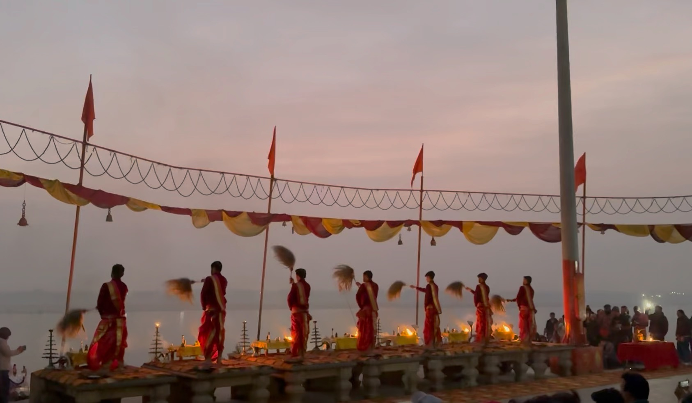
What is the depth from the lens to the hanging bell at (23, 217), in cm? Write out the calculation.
Opposite edges: (25, 199), (19, 226)
Physical span across the line of sight ≈ 32.7 cm
Span in the image = sqrt((25 - 19)^2 + (226 - 199)^2) = 28 px
Focal length ≈ 620 px
Distance = focal length * physical span / span in the image = 620 * 32.7 / 28 = 724.1 cm
